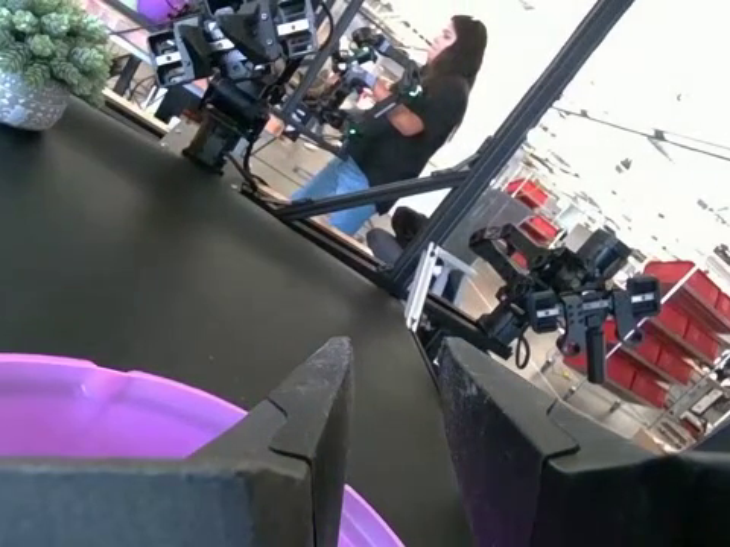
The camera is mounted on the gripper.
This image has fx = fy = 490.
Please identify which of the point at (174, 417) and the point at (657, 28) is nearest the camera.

the point at (174, 417)

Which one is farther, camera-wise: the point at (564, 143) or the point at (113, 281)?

the point at (564, 143)

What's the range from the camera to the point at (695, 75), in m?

3.92 m

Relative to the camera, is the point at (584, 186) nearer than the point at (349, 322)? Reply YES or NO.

NO

